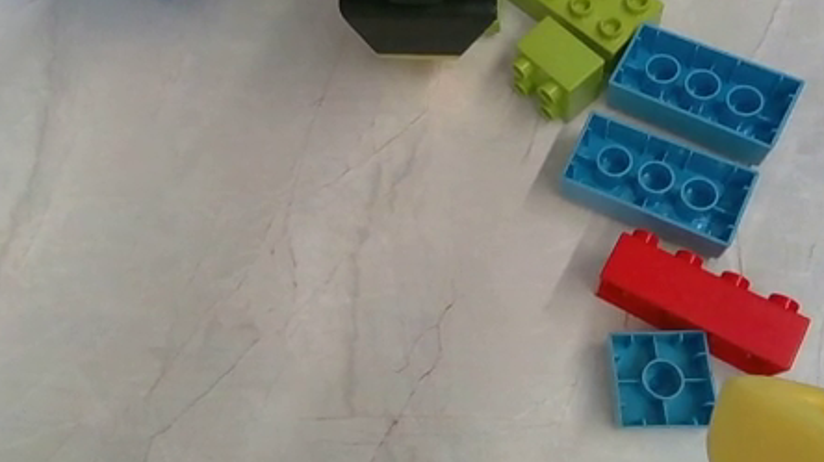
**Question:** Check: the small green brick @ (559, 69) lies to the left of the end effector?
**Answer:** nope

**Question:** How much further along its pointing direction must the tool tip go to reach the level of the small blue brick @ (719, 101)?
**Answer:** around 7.6 in

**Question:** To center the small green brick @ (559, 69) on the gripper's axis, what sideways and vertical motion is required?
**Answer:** right by 3.4 in, down by 1.1 in

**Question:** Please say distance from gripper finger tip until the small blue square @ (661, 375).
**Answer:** around 7.8 in

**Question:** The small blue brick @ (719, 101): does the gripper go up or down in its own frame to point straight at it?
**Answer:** down

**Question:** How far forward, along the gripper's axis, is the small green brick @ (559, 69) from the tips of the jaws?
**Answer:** around 8.1 in

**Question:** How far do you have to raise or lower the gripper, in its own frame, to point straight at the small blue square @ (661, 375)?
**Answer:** down by 4.3 in

